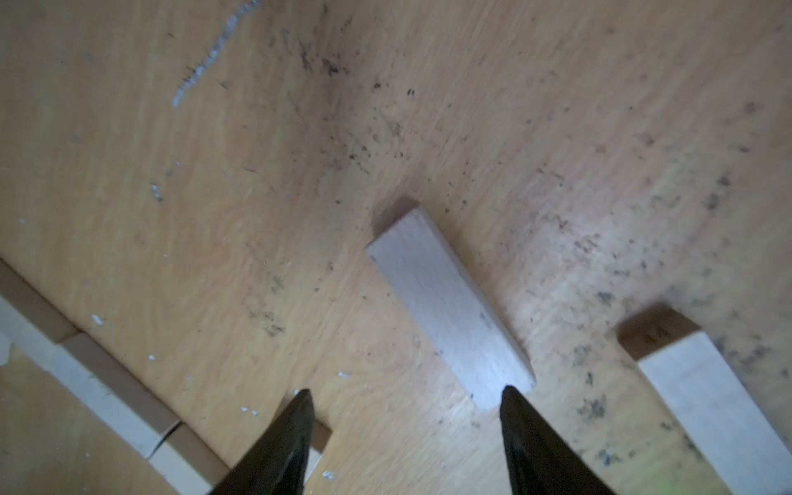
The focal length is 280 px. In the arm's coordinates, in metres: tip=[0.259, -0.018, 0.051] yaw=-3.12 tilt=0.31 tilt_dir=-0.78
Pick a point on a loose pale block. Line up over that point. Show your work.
Loose pale block: pixel (445, 308)
Where the gripper would land: (421, 333)
Error right in the image ≈ 0.011 m
Error up in the image ≈ 0.020 m
Image right, in the arm's axes = (cos(yaw), sin(yaw)) = (cos(-3.12), sin(-3.12)) = (-1.000, -0.022)
Image up, in the arm's axes = (-sin(yaw), cos(yaw)) = (0.022, -1.000)
Move = error right * image right + error up * image up = 0.011 * (-1.000, -0.022) + 0.020 * (0.022, -1.000) = (-0.011, -0.020) m
New position = tip + move = (0.259, -0.018) + (-0.011, -0.020) = (0.248, -0.038) m
Distance to move = sqrt((-0.011)^2 + (-0.020)^2) = 0.023 m
Lined up to begin with (within 0.02 m)? 0.023 >= 0.02, so no
